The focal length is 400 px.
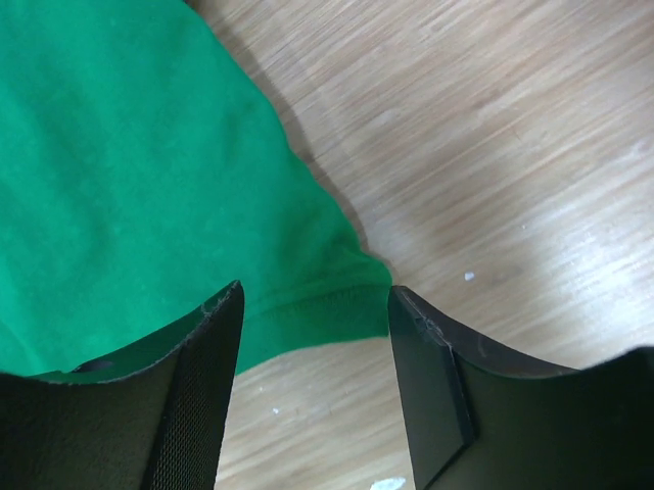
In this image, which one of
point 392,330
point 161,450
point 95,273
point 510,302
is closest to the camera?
point 161,450

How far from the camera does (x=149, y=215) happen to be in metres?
0.18

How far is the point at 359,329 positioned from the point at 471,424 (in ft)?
0.27

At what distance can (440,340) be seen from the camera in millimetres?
95

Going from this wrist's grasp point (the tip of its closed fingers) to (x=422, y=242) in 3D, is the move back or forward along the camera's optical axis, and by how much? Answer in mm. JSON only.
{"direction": "forward", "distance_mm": 28}

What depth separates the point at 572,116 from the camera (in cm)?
16.1

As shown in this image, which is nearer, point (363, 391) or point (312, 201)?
point (312, 201)

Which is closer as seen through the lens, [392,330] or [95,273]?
[392,330]

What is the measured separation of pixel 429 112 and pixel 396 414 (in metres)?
0.14

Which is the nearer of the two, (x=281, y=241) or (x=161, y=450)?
(x=161, y=450)

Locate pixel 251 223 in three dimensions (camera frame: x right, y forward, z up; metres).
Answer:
(-0.031, 0.165, 0.010)

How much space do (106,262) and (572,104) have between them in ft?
0.71

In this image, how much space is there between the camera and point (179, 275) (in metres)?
0.18

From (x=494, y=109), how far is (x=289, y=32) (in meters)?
0.10

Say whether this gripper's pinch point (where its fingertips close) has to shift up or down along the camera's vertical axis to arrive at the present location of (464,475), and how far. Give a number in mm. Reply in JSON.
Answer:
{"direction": "down", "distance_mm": 27}

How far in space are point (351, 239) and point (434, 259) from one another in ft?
0.13

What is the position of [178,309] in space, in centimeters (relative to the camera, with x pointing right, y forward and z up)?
(-6.9, 18.6, -2.9)

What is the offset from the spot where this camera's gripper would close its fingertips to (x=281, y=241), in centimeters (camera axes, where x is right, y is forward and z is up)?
(-1.5, 1.3, 2.1)

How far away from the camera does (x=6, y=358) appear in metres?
0.20

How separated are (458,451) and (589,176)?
13.3 centimetres

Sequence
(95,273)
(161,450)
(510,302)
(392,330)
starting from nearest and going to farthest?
(161,450) < (392,330) < (510,302) < (95,273)

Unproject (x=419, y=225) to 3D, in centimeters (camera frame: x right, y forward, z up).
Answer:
(4.0, 17.7, 1.0)

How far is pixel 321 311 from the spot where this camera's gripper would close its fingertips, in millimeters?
11

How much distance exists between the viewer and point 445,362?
87 mm

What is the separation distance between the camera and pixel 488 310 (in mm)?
170

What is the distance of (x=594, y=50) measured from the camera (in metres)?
0.16

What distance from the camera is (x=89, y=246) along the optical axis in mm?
187
